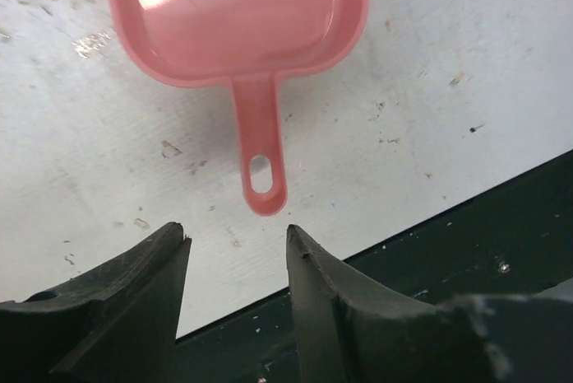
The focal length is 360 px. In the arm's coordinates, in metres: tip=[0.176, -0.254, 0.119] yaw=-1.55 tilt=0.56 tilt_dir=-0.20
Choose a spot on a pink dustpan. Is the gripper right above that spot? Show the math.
Pink dustpan: at (237, 37)
Spot straight below the gripper: (219, 163)
Gap right in the picture ~ 0.012 m
Gap up in the picture ~ 0.081 m
Picture right, in the arm's axes = (cos(yaw), sin(yaw)) = (cos(-1.55), sin(-1.55)) = (0.021, -1.000)
Picture up, in the arm's axes = (-sin(yaw), cos(yaw)) = (1.000, 0.021)
Move = gap right * picture right + gap up * picture up = 0.012 * (0.021, -1.000) + 0.081 * (1.000, 0.021) = (0.081, -0.010) m
Target = tip + move = (0.176, -0.254) + (0.081, -0.010) = (0.257, -0.264) m
Distance to move = sqrt(0.081**2 + (-0.010)**2) = 0.082 m
Lined up (within 0.02 m)? 0.082 >= 0.02, so no
